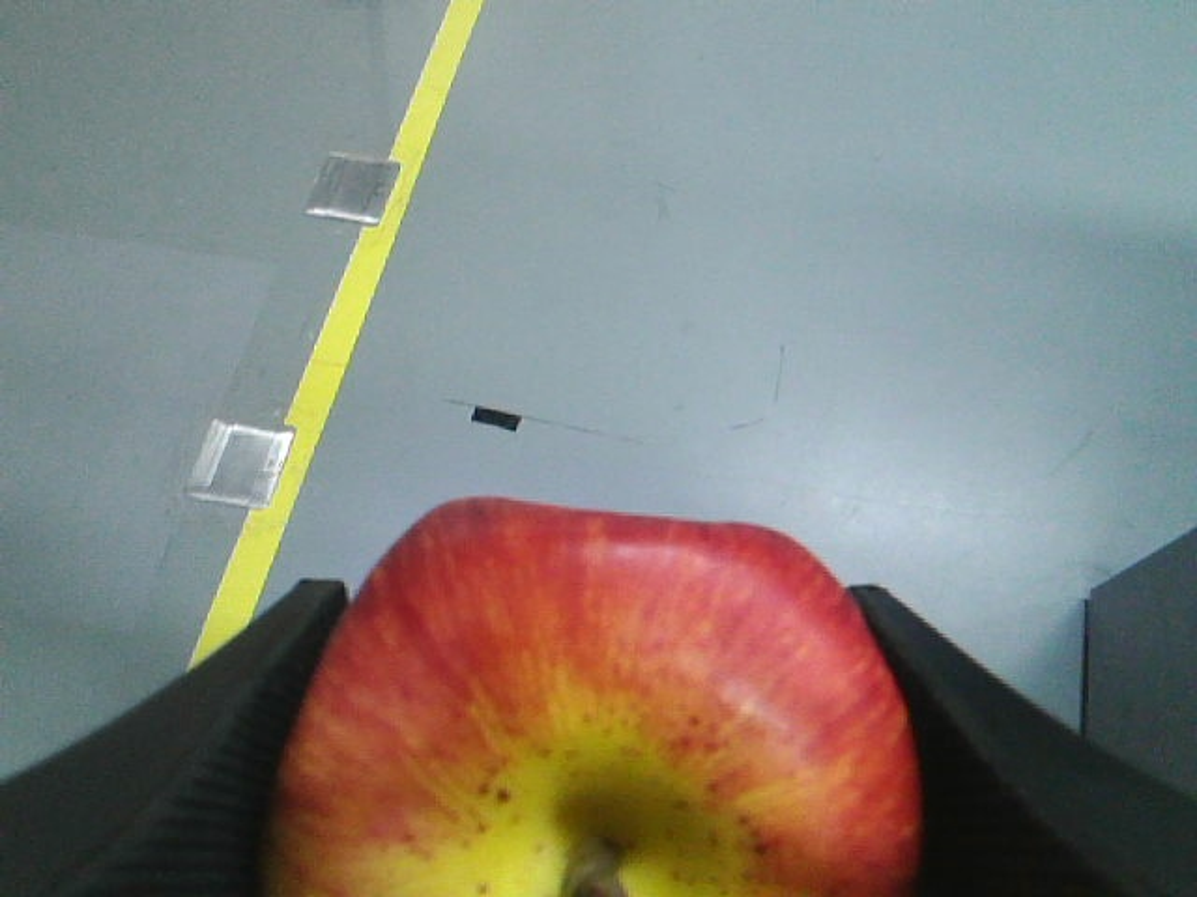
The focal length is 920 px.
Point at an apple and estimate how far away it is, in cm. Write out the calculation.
Position in the image: (567, 701)
Endpoints: (305, 697), (900, 697)
Apparent size = 900 - 305 = 595 px
True size ≈ 6.6 cm
Depth = focal length × true size / apparent size = 920 × 6.6 / 595 = 10.2 cm
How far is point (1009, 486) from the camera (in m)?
1.102
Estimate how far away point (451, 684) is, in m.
0.098
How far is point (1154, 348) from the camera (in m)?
1.155
